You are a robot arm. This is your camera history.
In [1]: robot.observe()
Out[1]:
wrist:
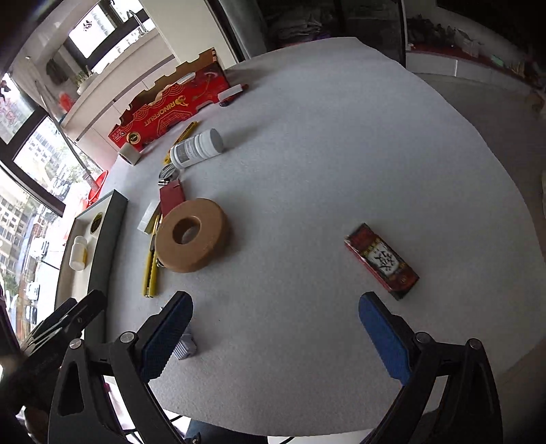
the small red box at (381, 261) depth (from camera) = 14 centimeters.
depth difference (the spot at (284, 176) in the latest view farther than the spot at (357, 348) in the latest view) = 9 centimeters.
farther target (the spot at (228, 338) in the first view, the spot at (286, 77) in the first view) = The spot at (286, 77) in the first view.
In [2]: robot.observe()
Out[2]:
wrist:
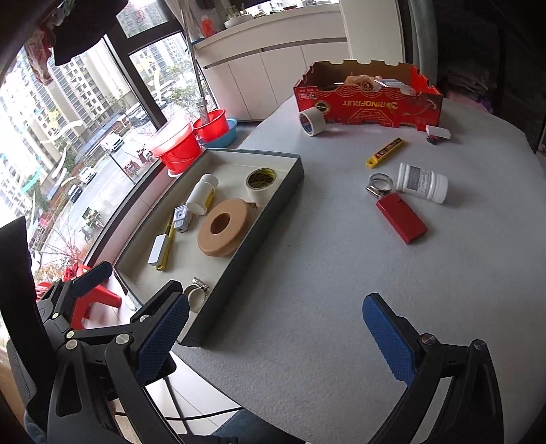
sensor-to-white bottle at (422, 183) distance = 21 centimeters.
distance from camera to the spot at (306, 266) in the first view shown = 17 centimeters.
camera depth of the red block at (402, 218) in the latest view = 22 centimeters.
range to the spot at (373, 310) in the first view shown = 9 centimeters.
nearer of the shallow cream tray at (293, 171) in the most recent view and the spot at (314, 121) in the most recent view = The shallow cream tray at (293, 171) in the most recent view.
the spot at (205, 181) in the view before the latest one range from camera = 26 centimeters.
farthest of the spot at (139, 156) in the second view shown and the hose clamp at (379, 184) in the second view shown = The spot at (139, 156) in the second view shown.
